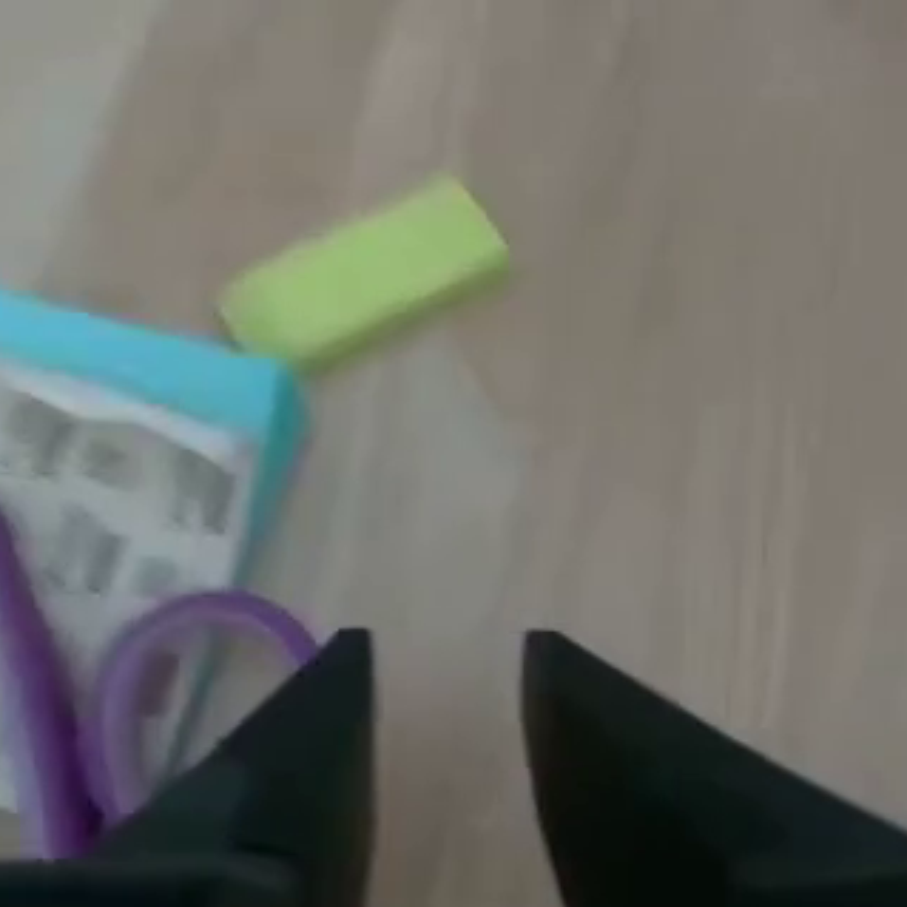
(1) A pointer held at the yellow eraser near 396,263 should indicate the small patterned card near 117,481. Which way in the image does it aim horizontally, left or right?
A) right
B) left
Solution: B
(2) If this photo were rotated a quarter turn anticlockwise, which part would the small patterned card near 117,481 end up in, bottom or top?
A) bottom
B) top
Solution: A
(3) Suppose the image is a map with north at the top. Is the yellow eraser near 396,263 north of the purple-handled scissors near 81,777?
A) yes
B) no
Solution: A
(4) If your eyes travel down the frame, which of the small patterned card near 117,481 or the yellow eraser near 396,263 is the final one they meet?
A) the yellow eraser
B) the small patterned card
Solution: B
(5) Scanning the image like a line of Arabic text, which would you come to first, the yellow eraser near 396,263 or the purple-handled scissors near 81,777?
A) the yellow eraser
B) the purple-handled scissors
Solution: A
